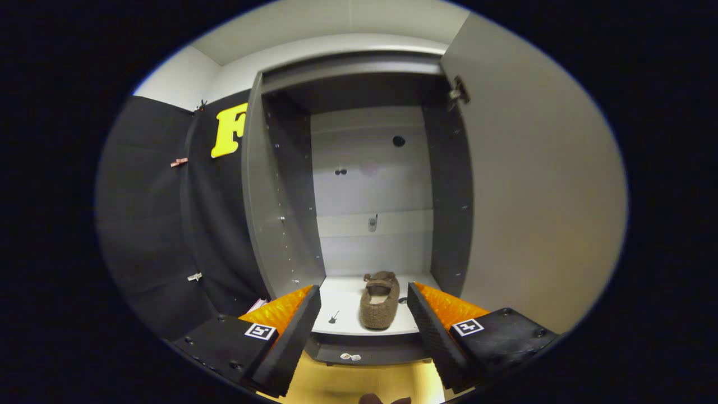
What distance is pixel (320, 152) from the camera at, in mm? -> Maybe 520 mm.
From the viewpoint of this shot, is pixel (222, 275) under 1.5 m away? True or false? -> True
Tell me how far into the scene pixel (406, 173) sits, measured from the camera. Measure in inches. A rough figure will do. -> I'd say 20 in.
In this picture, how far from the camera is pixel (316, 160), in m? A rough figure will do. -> Depth: 0.52 m.
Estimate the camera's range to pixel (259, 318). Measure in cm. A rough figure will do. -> 8 cm from the camera.
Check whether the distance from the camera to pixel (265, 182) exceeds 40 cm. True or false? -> False
